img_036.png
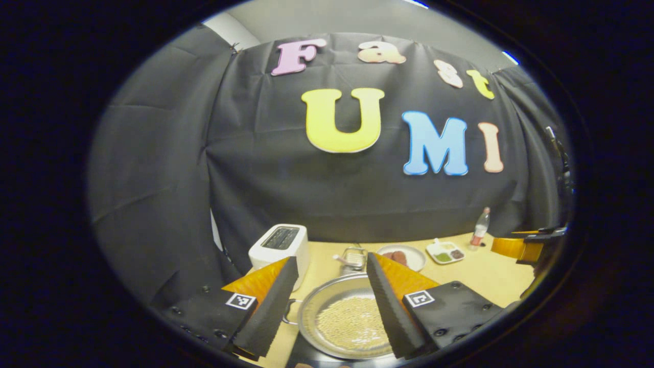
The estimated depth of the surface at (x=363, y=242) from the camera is 756 millimetres.
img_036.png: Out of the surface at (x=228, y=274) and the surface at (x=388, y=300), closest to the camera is the surface at (x=388, y=300).
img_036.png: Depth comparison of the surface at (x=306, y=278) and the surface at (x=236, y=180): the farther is the surface at (x=236, y=180).
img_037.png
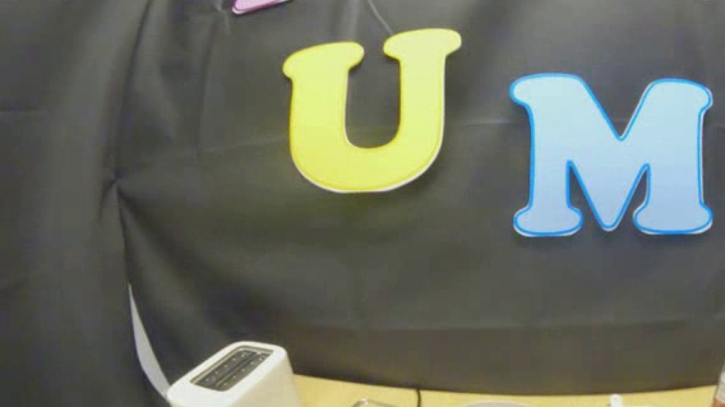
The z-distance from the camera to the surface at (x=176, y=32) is 937 millimetres.
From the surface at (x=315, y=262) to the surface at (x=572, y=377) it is 596 millimetres.
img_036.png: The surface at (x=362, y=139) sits 644 millimetres from the camera.
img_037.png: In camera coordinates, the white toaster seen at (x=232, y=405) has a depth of 546 millimetres.
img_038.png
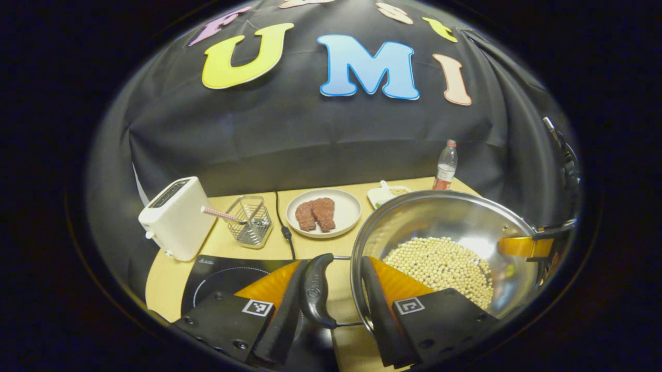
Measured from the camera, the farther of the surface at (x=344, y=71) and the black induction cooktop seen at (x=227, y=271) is the surface at (x=344, y=71).
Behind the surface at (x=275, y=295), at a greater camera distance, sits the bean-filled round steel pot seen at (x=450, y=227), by 139 millimetres.
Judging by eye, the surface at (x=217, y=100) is 391 millimetres from the camera.
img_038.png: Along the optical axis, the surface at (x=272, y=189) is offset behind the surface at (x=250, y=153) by 93 millimetres.
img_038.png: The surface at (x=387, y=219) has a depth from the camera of 203 millimetres.
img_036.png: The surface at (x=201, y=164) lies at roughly 626 millimetres from the camera.
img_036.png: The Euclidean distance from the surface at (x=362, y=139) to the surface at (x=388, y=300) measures 659 millimetres.
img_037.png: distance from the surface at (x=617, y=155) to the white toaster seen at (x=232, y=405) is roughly 810 millimetres
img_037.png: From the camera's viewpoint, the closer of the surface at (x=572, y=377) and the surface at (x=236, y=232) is the surface at (x=572, y=377).
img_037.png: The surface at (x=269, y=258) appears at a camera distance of 871 millimetres.
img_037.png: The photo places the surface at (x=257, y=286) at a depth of 893 millimetres.
